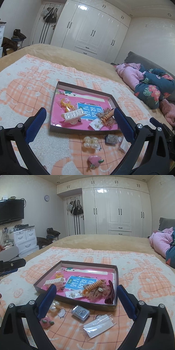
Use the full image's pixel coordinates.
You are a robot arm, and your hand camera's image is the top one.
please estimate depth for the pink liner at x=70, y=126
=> The depth is 0.8 feet.
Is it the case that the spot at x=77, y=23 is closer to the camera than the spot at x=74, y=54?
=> nope
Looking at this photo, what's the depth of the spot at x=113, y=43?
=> That's 8.5 feet.
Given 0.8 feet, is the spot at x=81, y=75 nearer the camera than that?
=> nope
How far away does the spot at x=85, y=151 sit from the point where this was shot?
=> Close to 0.6 feet.
